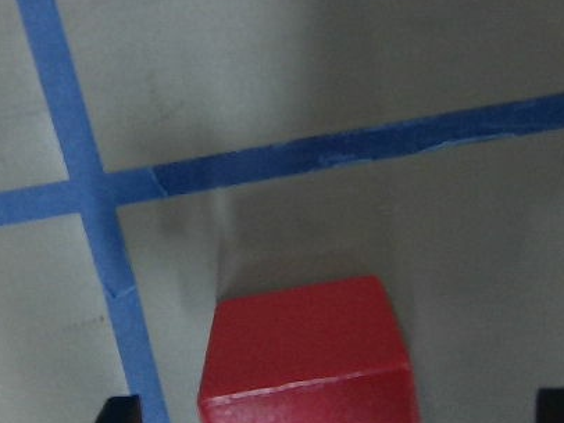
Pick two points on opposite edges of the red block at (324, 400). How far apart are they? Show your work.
Real span ≈ 4.6 cm
Edge pixels: (202, 418), (412, 388)
Span in pixels = √((412 - 202)² + (418 - 388)²) = 212 px
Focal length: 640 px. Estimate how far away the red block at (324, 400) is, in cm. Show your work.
Distance from the camera = focal length × real span / span in pixels = 640 × 4.6 / 212 = 13.9 cm
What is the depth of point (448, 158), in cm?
17.4
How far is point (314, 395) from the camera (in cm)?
14.0
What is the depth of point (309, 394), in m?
0.140
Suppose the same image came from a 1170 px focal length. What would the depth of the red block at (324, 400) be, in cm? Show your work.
Distance from the camera = focal length × real span / span in pixels = 1170 × 4.6 / 212 = 25.4 cm
